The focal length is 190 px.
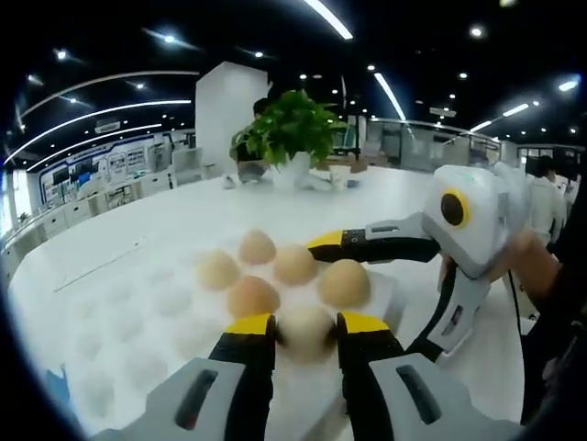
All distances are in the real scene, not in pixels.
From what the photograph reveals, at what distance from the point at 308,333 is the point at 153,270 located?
189 millimetres

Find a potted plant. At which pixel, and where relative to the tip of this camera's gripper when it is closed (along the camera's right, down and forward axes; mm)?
(285,124), offset (-44, -344, 398)

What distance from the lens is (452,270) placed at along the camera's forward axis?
0.117 meters

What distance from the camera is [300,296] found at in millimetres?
149

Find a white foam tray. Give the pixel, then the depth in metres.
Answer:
(387, 296), 0.142 metres

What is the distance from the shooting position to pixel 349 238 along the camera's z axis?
184 mm

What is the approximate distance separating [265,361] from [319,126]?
62.8 cm

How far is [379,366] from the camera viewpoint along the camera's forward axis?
5.1 cm

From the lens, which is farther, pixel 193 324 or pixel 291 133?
pixel 291 133

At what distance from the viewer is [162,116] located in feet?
12.147

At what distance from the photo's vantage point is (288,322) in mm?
100

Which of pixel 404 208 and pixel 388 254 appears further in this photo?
pixel 404 208

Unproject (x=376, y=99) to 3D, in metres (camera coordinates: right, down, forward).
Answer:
(2.030, -3.357, 4.206)

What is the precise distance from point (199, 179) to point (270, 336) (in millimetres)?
2821

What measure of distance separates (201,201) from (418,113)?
248.82 inches

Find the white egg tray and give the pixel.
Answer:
[110, 311]

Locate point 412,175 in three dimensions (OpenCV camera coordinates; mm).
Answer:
(717, -309, 1087)

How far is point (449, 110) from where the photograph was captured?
11.961 ft

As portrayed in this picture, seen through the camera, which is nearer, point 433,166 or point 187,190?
point 187,190

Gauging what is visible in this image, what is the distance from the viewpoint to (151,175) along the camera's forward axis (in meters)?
1.872
